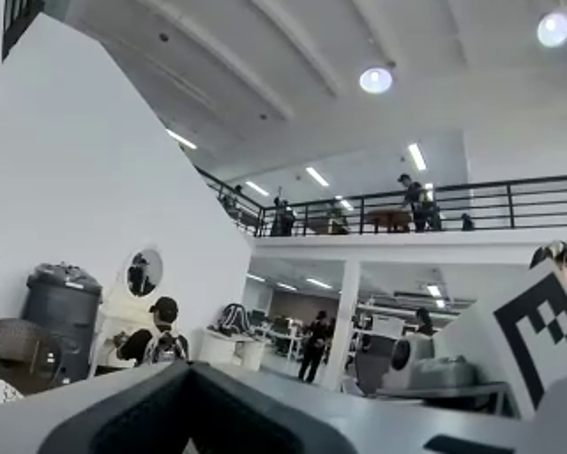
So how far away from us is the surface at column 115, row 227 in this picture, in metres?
2.352 metres.
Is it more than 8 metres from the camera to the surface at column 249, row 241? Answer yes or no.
No.
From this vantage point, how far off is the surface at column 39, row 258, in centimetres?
167.7 centimetres.
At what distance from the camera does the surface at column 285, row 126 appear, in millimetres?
7510 millimetres.
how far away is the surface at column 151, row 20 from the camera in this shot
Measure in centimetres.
425.7 centimetres.
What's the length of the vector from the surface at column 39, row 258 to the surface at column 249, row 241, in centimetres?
507.9 centimetres.
